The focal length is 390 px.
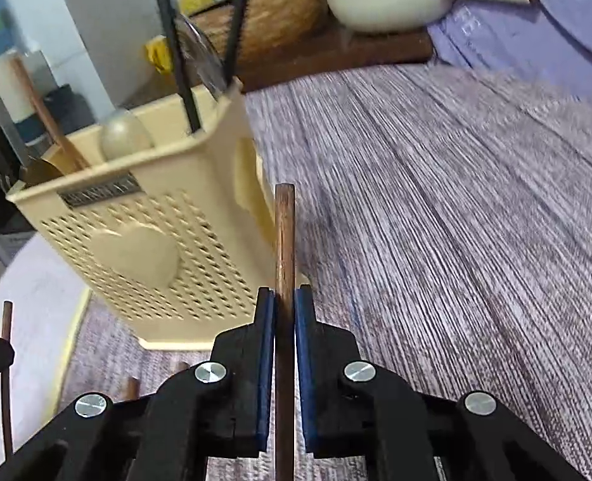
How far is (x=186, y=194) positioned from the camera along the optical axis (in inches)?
6.54

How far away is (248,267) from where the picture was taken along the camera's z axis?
20.0 centimetres

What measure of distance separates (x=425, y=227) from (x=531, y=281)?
0.309ft

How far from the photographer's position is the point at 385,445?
0.057 meters

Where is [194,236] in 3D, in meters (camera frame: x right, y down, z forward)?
(-0.049, -0.002, 0.183)

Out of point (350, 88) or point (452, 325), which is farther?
point (350, 88)

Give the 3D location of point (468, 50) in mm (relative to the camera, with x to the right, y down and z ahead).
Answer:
(321, -340, 604)

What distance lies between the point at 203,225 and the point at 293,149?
11.06 inches

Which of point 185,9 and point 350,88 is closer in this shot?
point 350,88

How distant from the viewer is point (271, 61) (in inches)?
29.28

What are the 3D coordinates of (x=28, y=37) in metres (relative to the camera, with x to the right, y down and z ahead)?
(-0.740, -0.538, 0.775)

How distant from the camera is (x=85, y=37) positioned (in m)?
0.791

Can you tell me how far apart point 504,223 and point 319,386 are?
243 mm

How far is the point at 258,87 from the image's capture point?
0.745m

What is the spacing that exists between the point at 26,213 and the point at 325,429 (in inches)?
8.14

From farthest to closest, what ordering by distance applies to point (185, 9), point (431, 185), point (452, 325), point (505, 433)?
point (185, 9)
point (431, 185)
point (452, 325)
point (505, 433)

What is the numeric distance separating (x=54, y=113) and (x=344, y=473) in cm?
96.0

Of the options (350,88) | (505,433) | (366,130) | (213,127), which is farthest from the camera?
(350,88)

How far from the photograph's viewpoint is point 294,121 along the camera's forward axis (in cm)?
49.3

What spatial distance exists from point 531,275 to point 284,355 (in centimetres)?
18.8

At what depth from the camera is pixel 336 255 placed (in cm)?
29.6

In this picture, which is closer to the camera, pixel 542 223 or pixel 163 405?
pixel 163 405

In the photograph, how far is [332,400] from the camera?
7.3 centimetres
